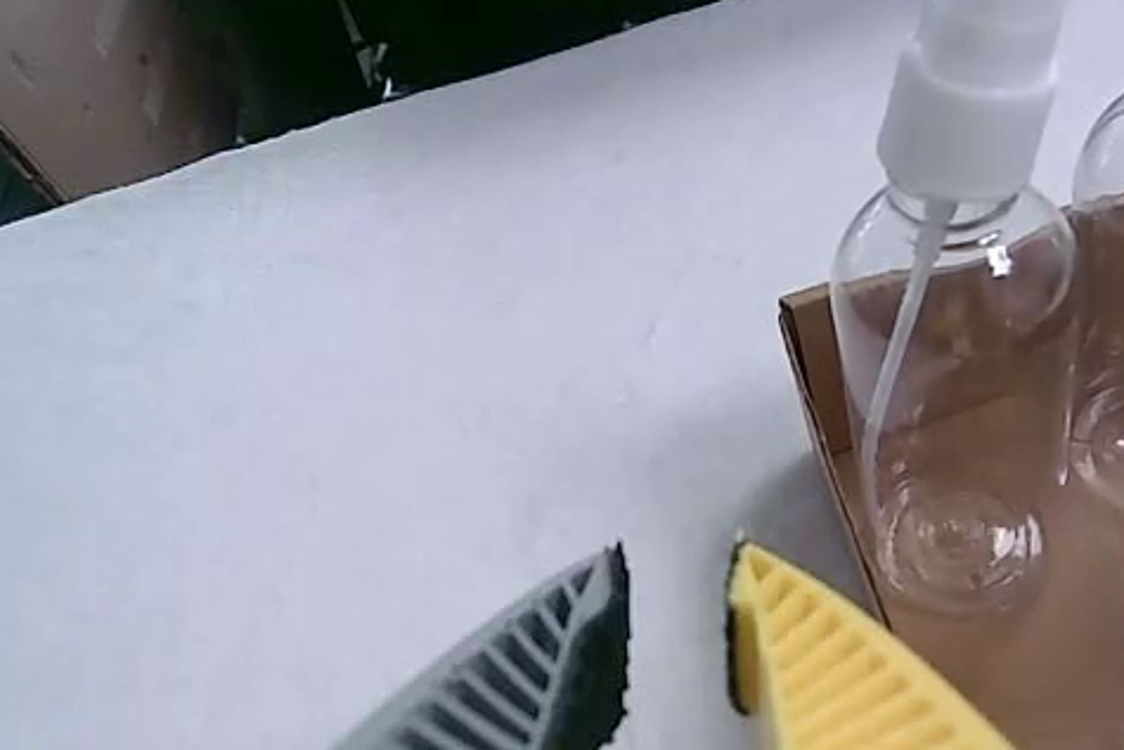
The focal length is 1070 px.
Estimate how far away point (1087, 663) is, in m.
0.216
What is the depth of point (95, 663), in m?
0.266
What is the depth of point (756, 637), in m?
0.109
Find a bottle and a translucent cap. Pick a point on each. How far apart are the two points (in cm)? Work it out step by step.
Bottle: pixel (952, 301), depth ≈ 16.0 cm
Translucent cap: pixel (973, 83), depth ≈ 13.9 cm
Gap in the image plane ≈ 2.6 cm
Depth gap = 16.0 - 13.9 = 2.1 cm
Total distance = √(gap in the image plane² + depth gap²) = √(2.6² + 2.1²) = 3.3 cm
